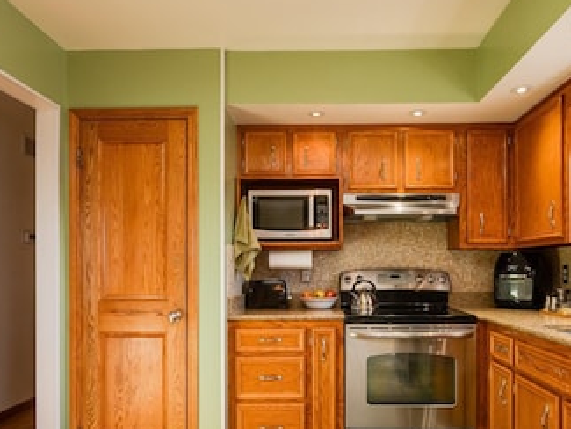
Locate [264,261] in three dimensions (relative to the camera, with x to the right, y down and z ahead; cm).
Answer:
(-15, 36, 342)

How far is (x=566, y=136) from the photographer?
252cm

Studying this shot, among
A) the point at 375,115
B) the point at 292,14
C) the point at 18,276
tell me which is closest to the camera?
the point at 292,14

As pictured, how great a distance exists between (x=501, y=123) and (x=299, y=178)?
1.43m

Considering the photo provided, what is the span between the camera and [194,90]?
2.90m

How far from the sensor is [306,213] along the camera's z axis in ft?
10.3

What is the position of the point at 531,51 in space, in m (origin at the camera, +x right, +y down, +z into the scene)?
(1.12, -0.72, 2.14)

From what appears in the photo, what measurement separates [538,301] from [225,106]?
8.00 ft

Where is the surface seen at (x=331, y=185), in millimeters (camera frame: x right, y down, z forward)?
(320, -184, 3224)

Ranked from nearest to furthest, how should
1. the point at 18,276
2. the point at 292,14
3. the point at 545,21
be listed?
the point at 545,21, the point at 292,14, the point at 18,276

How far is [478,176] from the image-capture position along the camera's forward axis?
10.4ft

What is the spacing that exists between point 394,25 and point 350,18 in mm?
260

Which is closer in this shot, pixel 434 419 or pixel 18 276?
pixel 434 419

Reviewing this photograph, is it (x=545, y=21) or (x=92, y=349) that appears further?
(x=92, y=349)

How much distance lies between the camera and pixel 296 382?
9.10 feet

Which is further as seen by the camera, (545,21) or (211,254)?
(211,254)

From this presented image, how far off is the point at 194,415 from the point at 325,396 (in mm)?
793

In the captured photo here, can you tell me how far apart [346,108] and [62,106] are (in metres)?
1.69

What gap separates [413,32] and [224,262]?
5.57 ft

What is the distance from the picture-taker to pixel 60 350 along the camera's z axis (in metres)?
2.71

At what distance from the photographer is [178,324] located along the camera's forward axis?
2735 mm

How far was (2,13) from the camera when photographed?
243 centimetres

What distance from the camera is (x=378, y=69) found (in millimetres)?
2898
